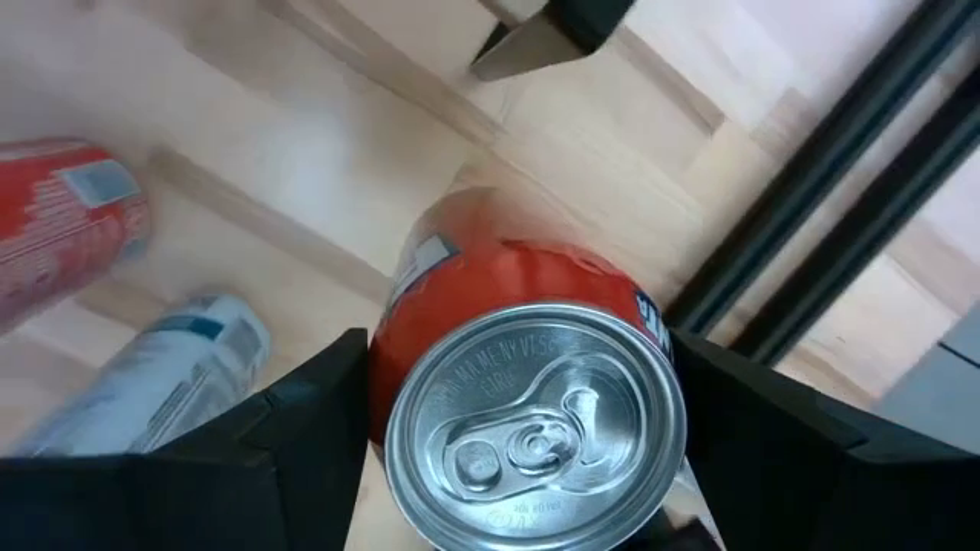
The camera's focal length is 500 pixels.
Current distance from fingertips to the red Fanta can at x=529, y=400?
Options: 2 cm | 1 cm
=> 2 cm
